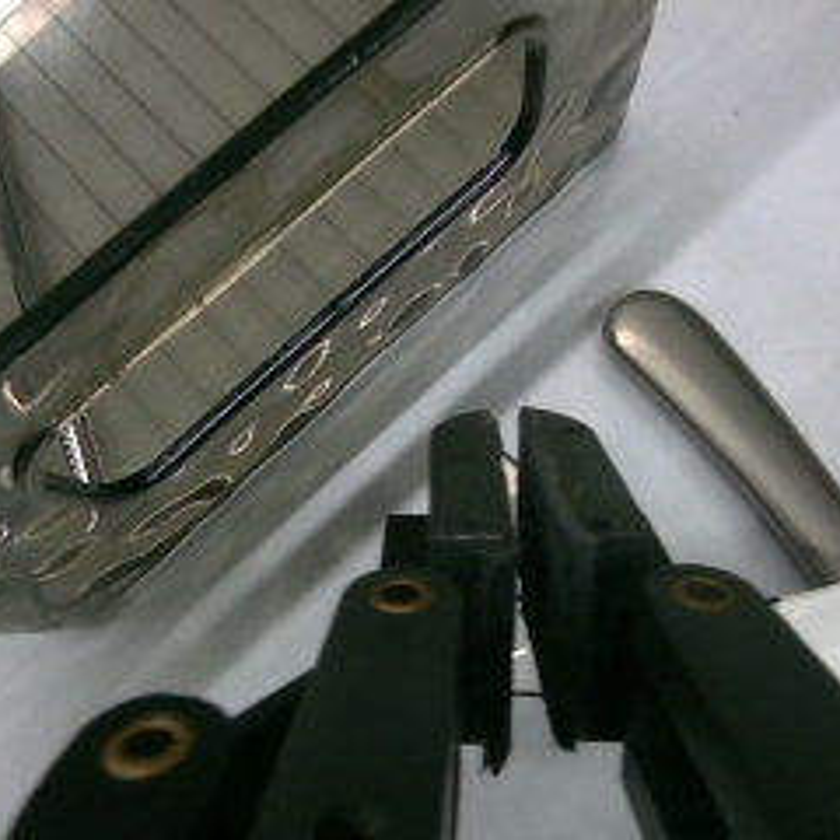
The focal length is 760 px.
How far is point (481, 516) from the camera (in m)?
0.079
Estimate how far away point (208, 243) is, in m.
0.076
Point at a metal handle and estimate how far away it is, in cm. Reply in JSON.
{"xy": [670, 341], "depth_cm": 14.0}
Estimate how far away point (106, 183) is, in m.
0.157
